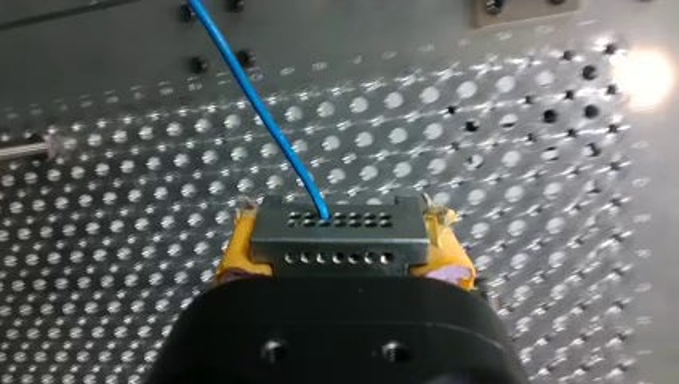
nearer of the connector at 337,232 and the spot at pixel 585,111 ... the connector at 337,232
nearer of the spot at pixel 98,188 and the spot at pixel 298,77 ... the spot at pixel 298,77
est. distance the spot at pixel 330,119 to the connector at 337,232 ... 18cm
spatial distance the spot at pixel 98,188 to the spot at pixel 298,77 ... 16cm
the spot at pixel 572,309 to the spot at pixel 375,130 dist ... 15cm
